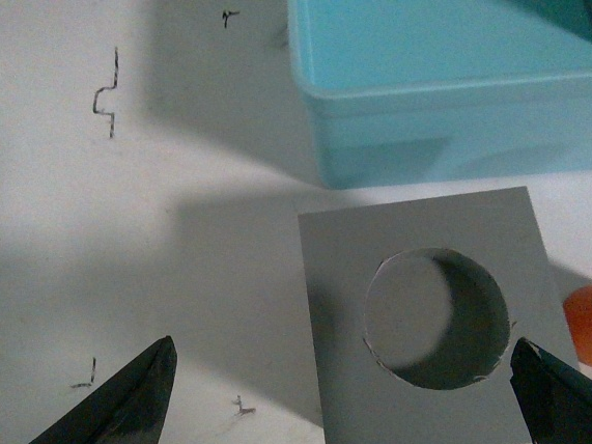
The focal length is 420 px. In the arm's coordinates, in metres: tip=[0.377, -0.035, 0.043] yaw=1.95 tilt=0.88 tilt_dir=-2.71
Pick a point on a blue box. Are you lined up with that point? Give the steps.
Blue box: at (423, 90)
Spot straight below the gripper: (327, 362)
Gap right in the picture: about 0.034 m
Gap up in the picture: about 0.091 m
Picture right, in the arm's axes = (cos(yaw), sin(yaw)) = (cos(1.95), sin(1.95)) = (-0.370, 0.929)
Picture up, in the arm's axes = (-sin(yaw), cos(yaw)) = (-0.929, -0.370)
Move = gap right * picture right + gap up * picture up = 0.034 * (-0.370, 0.929) + 0.091 * (-0.929, -0.370) = (-0.097, -0.002) m
New position = tip + move = (0.377, -0.035) + (-0.097, -0.002) = (0.280, -0.037) m
Distance to move = sqrt((-0.097)^2 + (-0.002)^2) = 0.097 m
Lined up (within 0.02 m)? 0.097 >= 0.02, so no
